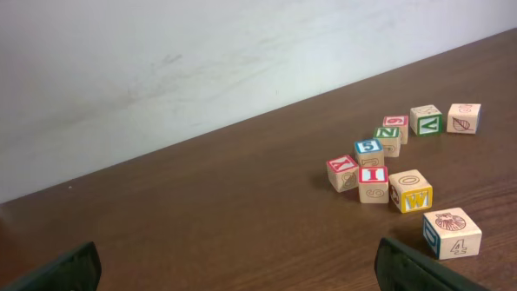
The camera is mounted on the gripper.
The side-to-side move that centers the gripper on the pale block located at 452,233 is eighteen centimetres right.
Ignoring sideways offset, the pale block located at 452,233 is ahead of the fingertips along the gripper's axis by eleven centimetres.
